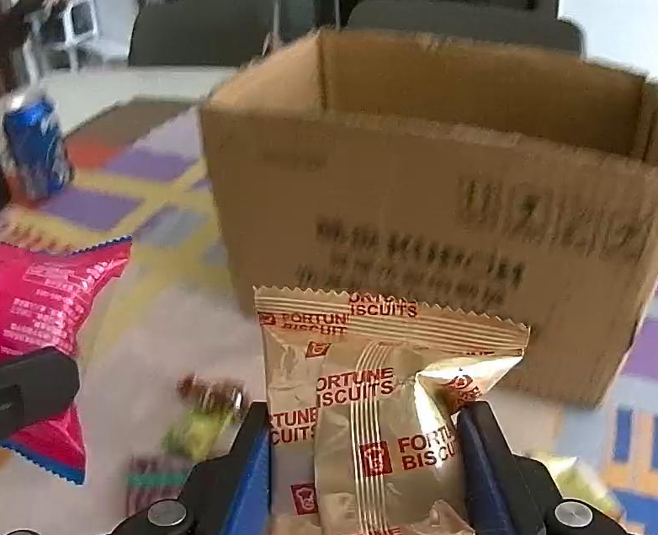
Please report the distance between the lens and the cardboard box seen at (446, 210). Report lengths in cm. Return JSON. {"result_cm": 21.9}
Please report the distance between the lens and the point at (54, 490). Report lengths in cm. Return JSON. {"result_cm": 24.3}
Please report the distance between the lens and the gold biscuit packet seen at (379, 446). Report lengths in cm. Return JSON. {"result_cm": 9.6}
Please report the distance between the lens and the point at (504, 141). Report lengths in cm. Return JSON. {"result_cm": 18.8}
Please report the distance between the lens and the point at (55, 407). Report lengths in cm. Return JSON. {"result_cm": 11.9}
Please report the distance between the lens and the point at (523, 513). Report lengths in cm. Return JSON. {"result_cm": 7.0}
